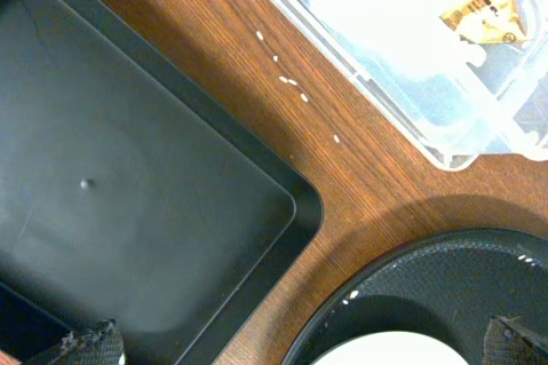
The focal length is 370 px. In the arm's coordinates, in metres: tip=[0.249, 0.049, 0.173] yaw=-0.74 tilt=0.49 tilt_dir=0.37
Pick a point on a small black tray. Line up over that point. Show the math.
Small black tray: at (128, 215)
Going straight down, the gripper lands at: (246, 247)
Offset right in the image ≈ -0.080 m
Offset up in the image ≈ 0.023 m
Image right, in the arm's axes = (cos(yaw), sin(yaw)) = (cos(-0.74), sin(-0.74)) = (0.738, -0.674)
Image up, in the arm's axes = (-sin(yaw), cos(yaw)) = (0.674, 0.738)
Move = offset right × image right + offset up × image up = -0.080 × (0.738, -0.674) + 0.023 × (0.674, 0.738) = (-0.044, 0.071) m
Target = tip + move = (0.249, 0.049) + (-0.044, 0.071) = (0.205, 0.120) m
Distance to move = √((-0.044)² + 0.071²) = 0.084 m
Already lined up (within 0.02 m)? 0.084 ≥ 0.02, so no
